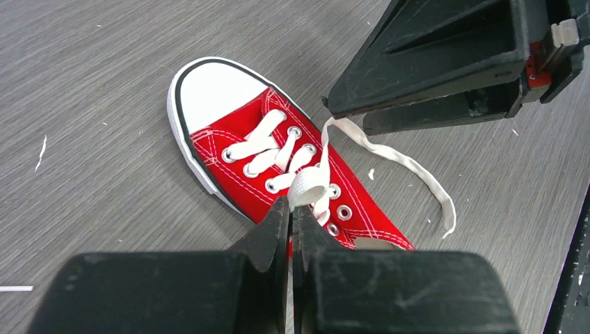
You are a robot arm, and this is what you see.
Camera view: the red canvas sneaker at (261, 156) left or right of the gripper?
left
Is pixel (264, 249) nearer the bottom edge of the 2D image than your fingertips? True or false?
true
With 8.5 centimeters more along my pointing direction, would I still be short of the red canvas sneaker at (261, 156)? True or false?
false
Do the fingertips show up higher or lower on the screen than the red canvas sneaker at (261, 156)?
lower
